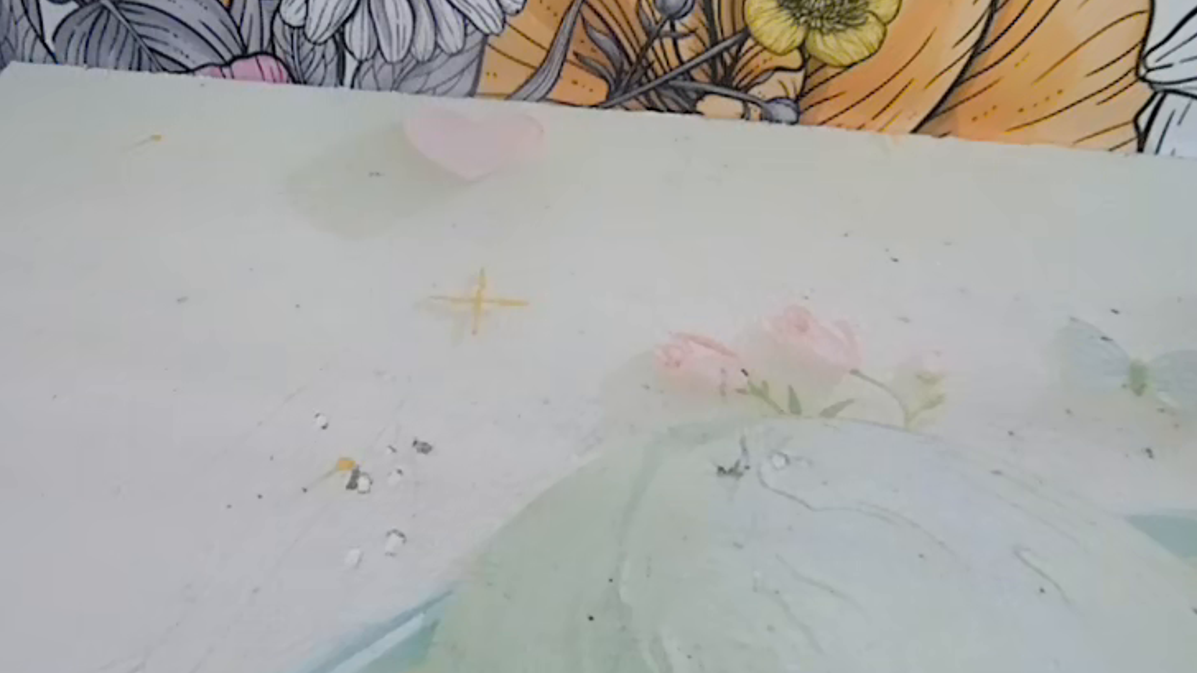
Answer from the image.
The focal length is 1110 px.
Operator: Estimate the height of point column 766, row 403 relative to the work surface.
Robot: 0.0 centimetres
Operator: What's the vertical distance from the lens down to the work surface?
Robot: 20.1 centimetres
